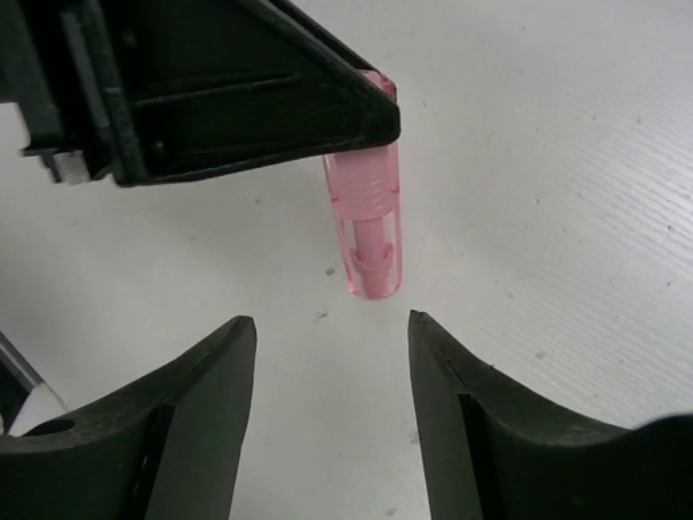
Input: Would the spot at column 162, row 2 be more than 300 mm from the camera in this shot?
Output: no
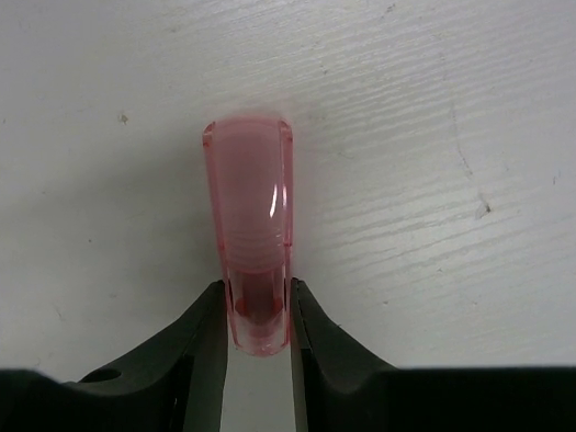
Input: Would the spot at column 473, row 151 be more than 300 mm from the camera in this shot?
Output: no
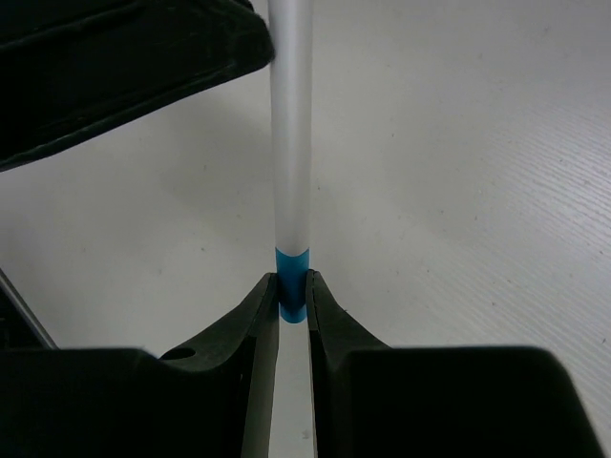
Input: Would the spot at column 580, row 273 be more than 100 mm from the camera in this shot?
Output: yes
